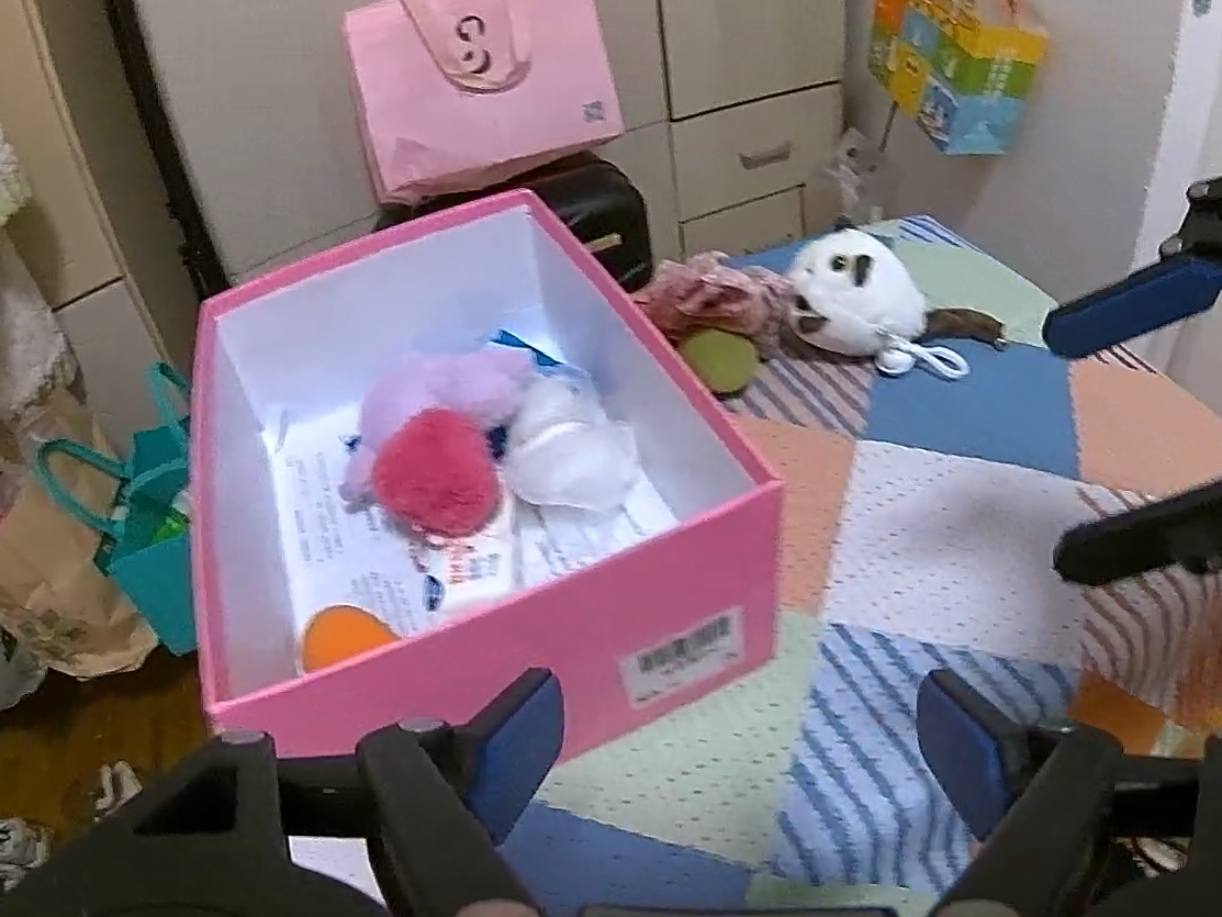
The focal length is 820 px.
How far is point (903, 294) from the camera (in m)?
0.465
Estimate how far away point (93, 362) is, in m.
0.982
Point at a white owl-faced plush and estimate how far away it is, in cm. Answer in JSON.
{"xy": [855, 289], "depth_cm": 45.3}
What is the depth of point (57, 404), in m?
0.869
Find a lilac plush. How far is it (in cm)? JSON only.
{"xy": [444, 393], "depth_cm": 38.9}
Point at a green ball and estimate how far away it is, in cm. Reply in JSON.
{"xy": [720, 360], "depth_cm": 45.5}
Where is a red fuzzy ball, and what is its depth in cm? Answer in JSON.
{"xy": [438, 476], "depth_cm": 36.0}
